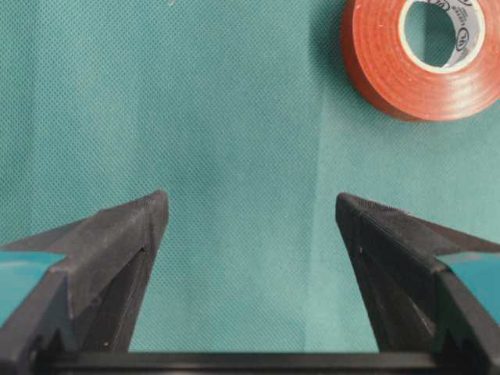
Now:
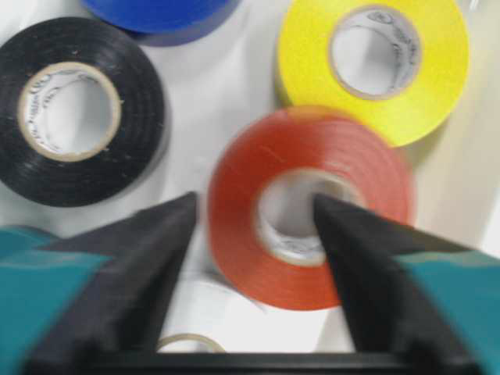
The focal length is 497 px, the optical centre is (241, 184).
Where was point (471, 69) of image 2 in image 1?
out of view
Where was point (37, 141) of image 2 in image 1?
out of view
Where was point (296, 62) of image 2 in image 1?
out of view
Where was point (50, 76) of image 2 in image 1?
out of view
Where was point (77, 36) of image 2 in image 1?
out of view
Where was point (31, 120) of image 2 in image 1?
out of view
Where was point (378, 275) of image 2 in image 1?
on the gripper
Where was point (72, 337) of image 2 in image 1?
on the gripper
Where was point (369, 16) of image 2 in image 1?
out of view
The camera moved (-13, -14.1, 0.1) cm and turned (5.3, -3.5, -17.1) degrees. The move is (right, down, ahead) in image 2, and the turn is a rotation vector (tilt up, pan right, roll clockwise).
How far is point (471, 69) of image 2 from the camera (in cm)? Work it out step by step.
In image 1: out of view, so can't triangulate
Depth ≈ 20.5 cm
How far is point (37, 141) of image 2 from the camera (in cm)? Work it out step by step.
In image 1: out of view, so can't triangulate
Depth ≈ 18.1 cm
